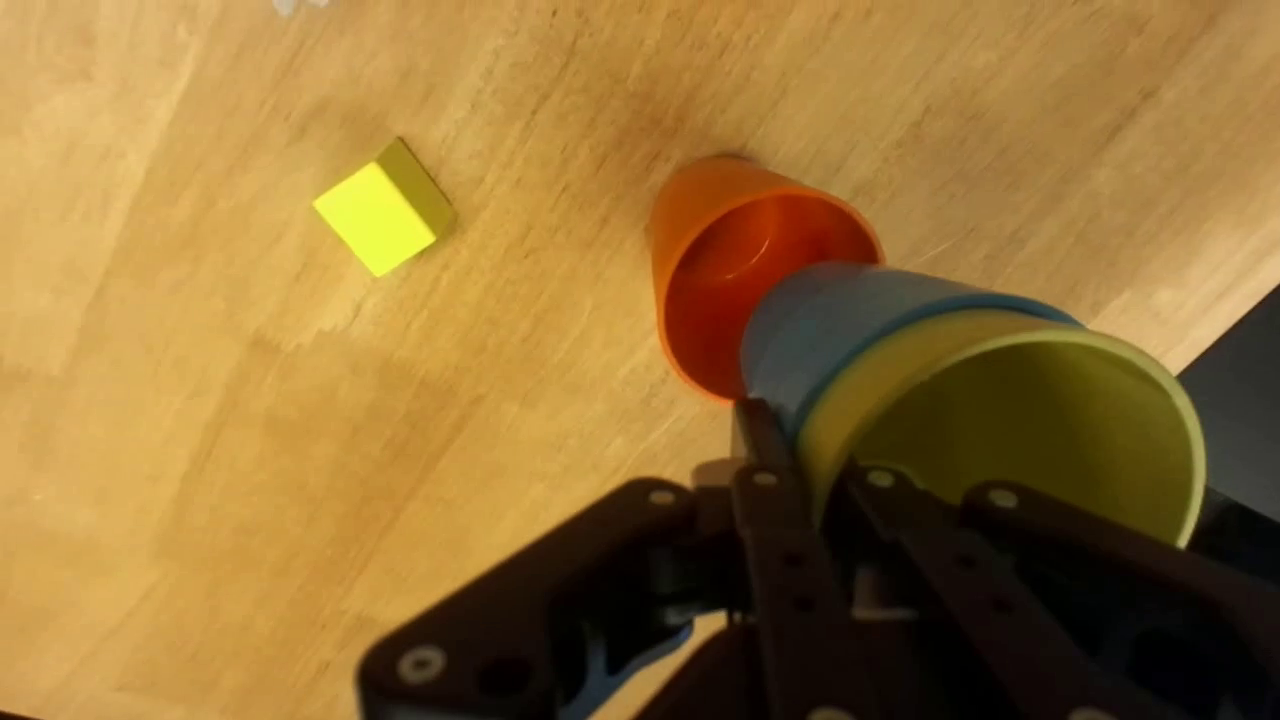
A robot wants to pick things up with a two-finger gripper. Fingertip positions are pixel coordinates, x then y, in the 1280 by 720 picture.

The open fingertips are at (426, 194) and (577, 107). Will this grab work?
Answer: No

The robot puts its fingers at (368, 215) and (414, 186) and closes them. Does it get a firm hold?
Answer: No

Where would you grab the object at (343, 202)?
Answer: [[335, 238], [449, 163]]

